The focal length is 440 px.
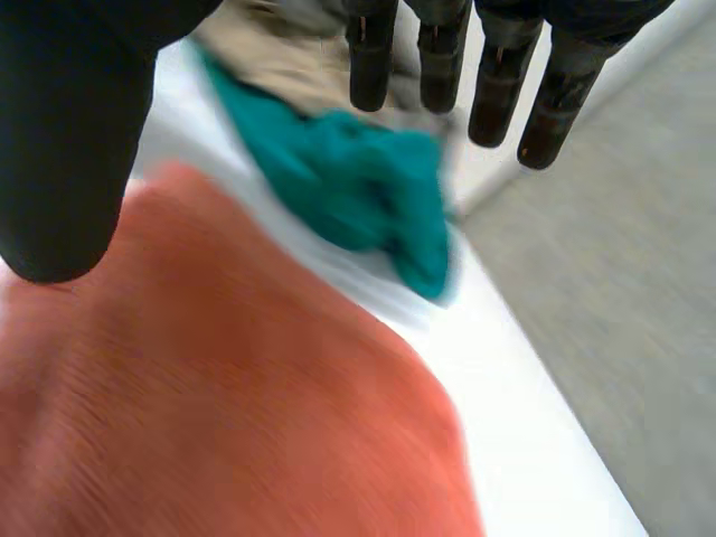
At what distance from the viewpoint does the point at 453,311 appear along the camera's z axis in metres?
0.491

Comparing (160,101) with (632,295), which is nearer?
(160,101)

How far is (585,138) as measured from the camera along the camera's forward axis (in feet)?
2.532

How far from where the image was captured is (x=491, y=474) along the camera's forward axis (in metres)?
0.308

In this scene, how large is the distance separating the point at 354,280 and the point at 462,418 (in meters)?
0.135

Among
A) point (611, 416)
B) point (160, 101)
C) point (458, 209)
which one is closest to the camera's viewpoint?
point (160, 101)

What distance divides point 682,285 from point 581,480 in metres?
0.309

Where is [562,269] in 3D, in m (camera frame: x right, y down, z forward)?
(0.332, 0.007, 0.702)

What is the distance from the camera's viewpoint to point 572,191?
0.747 metres

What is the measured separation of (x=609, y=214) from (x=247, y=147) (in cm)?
58.4

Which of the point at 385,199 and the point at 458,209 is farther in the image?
the point at 458,209

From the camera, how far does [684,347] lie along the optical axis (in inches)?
21.39

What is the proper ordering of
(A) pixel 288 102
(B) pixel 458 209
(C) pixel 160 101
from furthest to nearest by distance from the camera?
(B) pixel 458 209 > (A) pixel 288 102 > (C) pixel 160 101

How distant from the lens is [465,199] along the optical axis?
0.884 metres

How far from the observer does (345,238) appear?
0.366m

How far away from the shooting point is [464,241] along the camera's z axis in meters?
0.853

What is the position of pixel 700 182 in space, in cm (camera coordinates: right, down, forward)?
(48.2, -11.4, 60.6)

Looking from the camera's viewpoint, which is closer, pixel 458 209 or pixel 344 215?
pixel 344 215

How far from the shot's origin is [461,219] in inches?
35.53

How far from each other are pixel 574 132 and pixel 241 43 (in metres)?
0.621

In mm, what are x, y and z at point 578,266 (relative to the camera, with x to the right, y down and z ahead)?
(350, 3, 684)

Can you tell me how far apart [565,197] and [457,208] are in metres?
0.207

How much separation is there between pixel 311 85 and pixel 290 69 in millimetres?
27
